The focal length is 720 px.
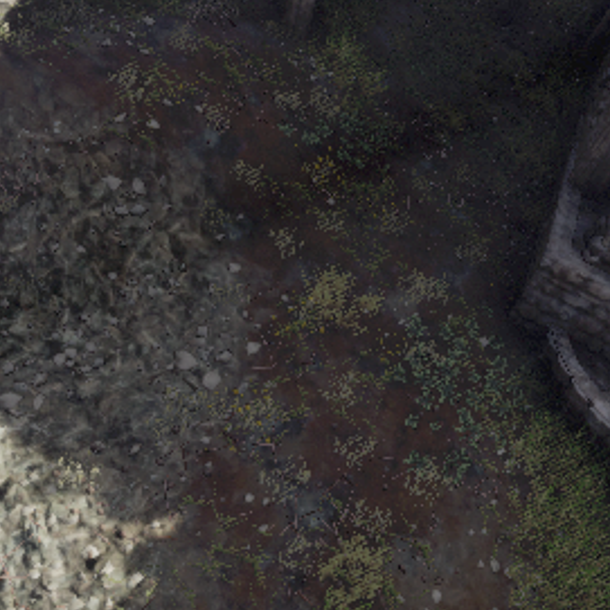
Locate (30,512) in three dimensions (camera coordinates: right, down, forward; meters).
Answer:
(-2.38, 1.77, 7.03)

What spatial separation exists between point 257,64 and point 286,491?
580 centimetres

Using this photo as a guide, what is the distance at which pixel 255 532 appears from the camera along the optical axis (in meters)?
7.35

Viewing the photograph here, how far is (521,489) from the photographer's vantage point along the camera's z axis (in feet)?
26.8

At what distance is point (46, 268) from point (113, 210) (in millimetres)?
981

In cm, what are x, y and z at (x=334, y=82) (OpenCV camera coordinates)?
(47, -343, 1066)

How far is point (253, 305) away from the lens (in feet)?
28.9

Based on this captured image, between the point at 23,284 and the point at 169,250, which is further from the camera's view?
the point at 169,250

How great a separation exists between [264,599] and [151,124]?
534 cm

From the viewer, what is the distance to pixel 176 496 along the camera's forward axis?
7387 mm

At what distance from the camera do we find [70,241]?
328 inches

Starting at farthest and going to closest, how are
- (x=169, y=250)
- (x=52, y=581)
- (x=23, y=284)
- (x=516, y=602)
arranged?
1. (x=169, y=250)
2. (x=23, y=284)
3. (x=516, y=602)
4. (x=52, y=581)

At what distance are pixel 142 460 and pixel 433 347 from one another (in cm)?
364

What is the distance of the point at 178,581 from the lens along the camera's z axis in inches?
274

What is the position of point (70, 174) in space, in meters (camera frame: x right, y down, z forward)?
(-2.61, -1.54, 8.42)

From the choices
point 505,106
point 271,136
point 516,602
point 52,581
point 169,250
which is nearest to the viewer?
point 52,581

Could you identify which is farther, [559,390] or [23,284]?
[559,390]

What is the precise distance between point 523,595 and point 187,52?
24.9 ft

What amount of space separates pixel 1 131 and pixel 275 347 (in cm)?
382

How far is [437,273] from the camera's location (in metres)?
9.73

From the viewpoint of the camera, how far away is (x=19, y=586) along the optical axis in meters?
6.70

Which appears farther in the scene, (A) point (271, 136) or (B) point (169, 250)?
(A) point (271, 136)

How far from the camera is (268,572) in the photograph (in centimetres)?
717
